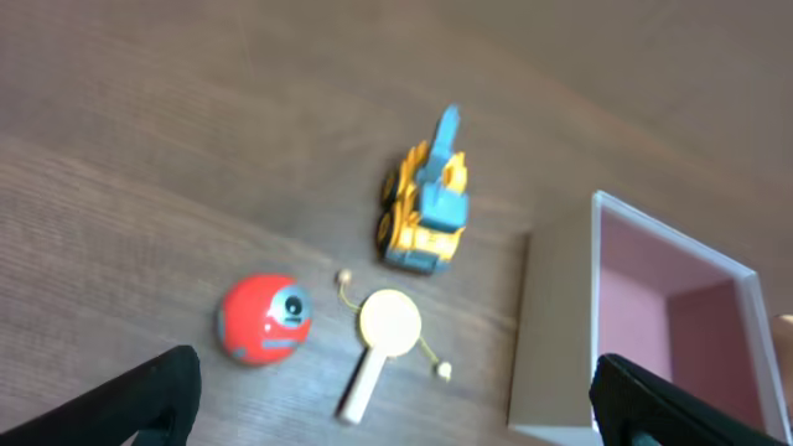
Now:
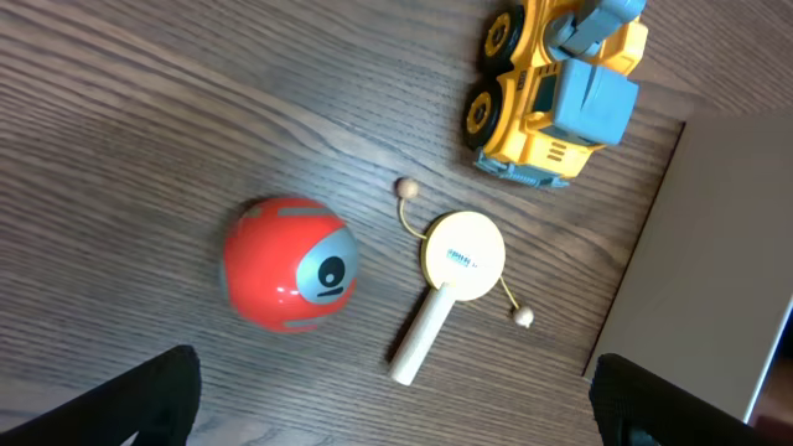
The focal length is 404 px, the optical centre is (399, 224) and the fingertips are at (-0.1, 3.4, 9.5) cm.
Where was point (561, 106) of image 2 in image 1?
[423, 205]
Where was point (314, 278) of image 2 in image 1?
[282, 307]
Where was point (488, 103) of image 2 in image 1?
[388, 218]
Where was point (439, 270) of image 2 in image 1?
[372, 331]
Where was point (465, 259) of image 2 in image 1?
[390, 323]
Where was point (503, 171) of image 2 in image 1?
[404, 257]
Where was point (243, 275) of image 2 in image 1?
[235, 316]
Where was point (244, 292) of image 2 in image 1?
[235, 329]
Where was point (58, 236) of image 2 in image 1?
[103, 314]
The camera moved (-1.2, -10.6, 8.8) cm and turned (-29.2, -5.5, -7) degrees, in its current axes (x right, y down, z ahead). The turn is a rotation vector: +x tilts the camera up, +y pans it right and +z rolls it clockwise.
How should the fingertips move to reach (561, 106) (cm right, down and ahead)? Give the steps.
Same point in image 1: (423, 205)
Lens distortion: small
Corrected for the turn = (423, 205) rotated by (29.2, 5.5, 7) degrees = (488, -22)
Shift in y = -22 - 106 = -128 px
Pixels from centre = -22 - 224 = -246 px
Depth = (focal length * move down - pixels from centre * move ahead) / shift = (404 * (-10.6) - (-246) * 8.8) / (-128) = (-4282.4 - (-2164.8)) / (-128) = -2117.6 / (-128) = 16.5 cm
Right of the camera = (x - centre x) * depth / focal length = (561 - 399) * 16.5 / 404 = 6.6 cm
Down from the camera = (y - centre y) * depth / focal length = (106 - 224) * 16.5 / 404 = -4.8 cm
Offset = (right, down, depth) - fingertips = (6.6, -4.8, 16.5) - (-0.1, 3.4, 9.5) = (6.7, -8.2, 7.0) cm
Between the fingers? no
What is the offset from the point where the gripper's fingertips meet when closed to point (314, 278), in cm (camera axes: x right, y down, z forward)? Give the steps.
Same point in image 1: (282, 307)
Lens distortion: small
Corrected for the turn = (282, 307) rotated by (29.2, 5.5, 7) degrees = (324, 84)
Shift in y = 84 - 278 = -194 px
Pixels from centre = 84 - 224 = -140 px
Depth = (focal length * move down - pixels from centre * move ahead) / shift = (404 * (-10.6) - (-140) * 8.8) / (-194) = (-4282.4 - (-1232)) / (-194) = -3050.4 / (-194) = 15.7 cm
Right of the camera = (x - centre x) * depth / focal length = (314 - 399) * 15.7 / 404 = -3.3 cm
Down from the camera = (y - centre y) * depth / focal length = (278 - 224) * 15.7 / 404 = 2.1 cm
Offset = (right, down, depth) - fingertips = (-3.3, 2.1, 15.7) - (-0.1, 3.4, 9.5) = (-3.2, -1.3, 6.2) cm
Between the fingers? no
